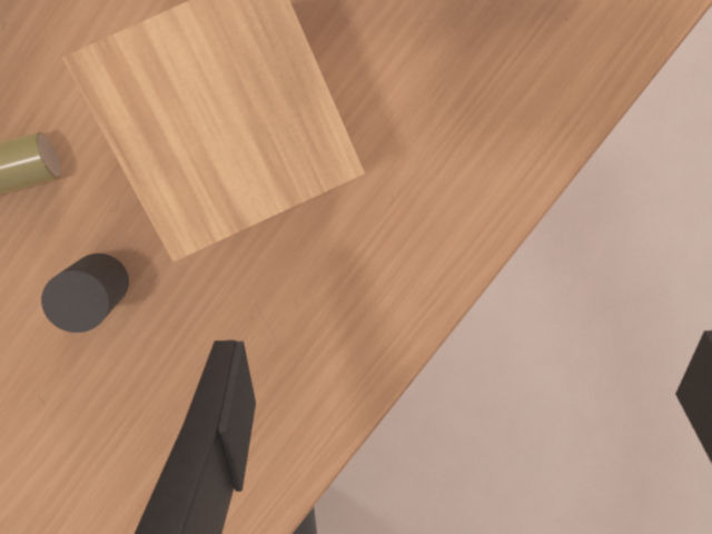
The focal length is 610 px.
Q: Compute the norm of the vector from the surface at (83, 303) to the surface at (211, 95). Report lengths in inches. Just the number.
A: 2.9
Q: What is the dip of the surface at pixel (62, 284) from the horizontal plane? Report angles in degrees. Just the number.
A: 0
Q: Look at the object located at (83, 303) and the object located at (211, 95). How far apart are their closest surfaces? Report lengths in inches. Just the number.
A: 1.0
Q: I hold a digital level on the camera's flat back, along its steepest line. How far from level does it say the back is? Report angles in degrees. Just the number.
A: 15
